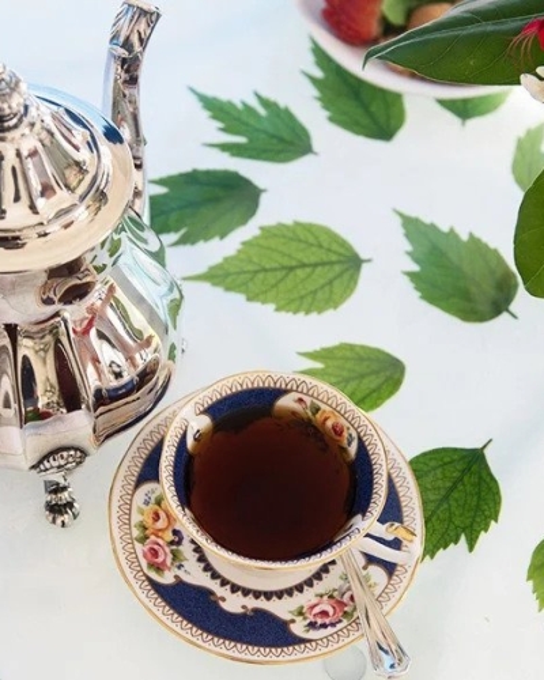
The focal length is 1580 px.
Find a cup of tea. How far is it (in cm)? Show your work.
Pixel: (272, 472)
Edge pixels: (163, 453), (386, 488)
Size in the image = √((386 - 163)² + (488 - 453)²) = 226 px
Physical size ≈ 10.0 cm
Distance from the camera = focal length · physical size / size in the image = 1580 · 10.0 / 226 = 69.9 cm
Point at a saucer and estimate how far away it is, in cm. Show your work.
Pixel: (237, 595)
Edge pixels: (112, 543), (403, 592)
Size in the image = √((403 - 112)² + (592 - 543)²) = 295 px
Physical size ≈ 12.7 cm
Distance from the camera = focal length · physical size / size in the image = 1580 · 12.7 / 295 = 68.0 cm
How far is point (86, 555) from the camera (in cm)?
70.1
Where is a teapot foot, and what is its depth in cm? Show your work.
Pixel: (60, 484)
Edge pixels: (59, 525), (60, 449)
Size in the image = √((60 - 59)² + (525 - 449)²) = 76 px
Physical size ≈ 3.4 cm
Distance from the camera = focal length · physical size / size in the image = 1580 · 3.4 / 76 = 70.7 cm
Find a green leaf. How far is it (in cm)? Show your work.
Pixel: (290, 268)
Edge pixels: (188, 276), (361, 267)
Size in the image = √((361 - 188)² + (276 - 267)²) = 173 px
Physical size ≈ 8.7 cm
Distance from the camera = focal length · physical size / size in the image = 1580 · 8.7 / 173 = 79.5 cm
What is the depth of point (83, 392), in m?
0.654
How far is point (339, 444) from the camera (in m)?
0.702
